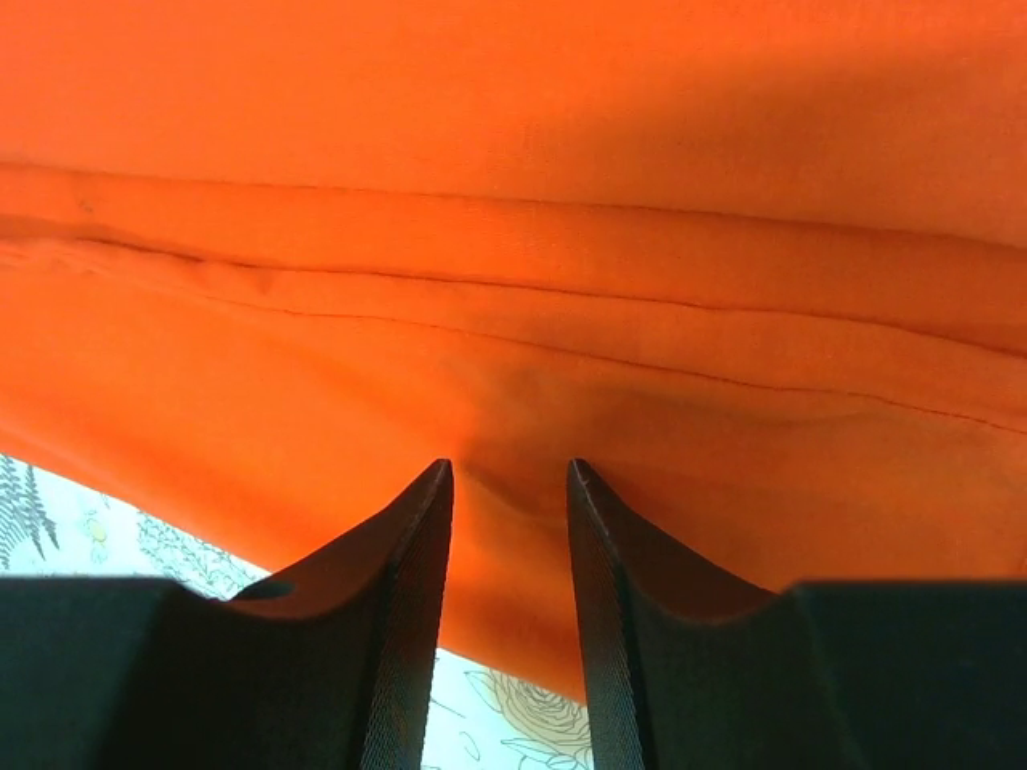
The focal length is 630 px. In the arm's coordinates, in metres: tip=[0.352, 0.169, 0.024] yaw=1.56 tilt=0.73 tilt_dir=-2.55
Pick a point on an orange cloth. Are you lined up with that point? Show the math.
Orange cloth: at (697, 247)
Spot straight below the gripper: (524, 460)
Offset right in the picture ≈ 0.038 m
Offset up in the picture ≈ 0.053 m
Picture right, in the arm's axes = (cos(yaw), sin(yaw)) = (cos(1.56), sin(1.56)) = (0.011, 1.000)
Picture up, in the arm's axes = (-sin(yaw), cos(yaw)) = (-1.000, 0.011)
Move = offset right × picture right + offset up × picture up = 0.038 × (0.011, 1.000) + 0.053 × (-1.000, 0.011) = (-0.053, 0.039) m
New position = tip + move = (0.352, 0.169) + (-0.053, 0.039) = (0.299, 0.208) m
Distance to move = √((-0.053)² + 0.039²) = 0.066 m
Lined up (within 0.02 m)? 0.066 ≥ 0.02, so no
